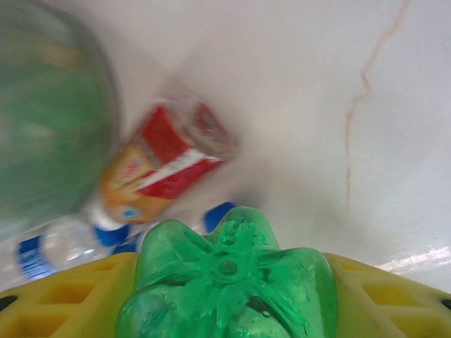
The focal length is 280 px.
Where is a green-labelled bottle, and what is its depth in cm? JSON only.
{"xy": [227, 283], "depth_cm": 7.0}
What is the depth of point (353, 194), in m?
0.18
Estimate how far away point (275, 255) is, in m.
0.08
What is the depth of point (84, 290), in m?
0.07
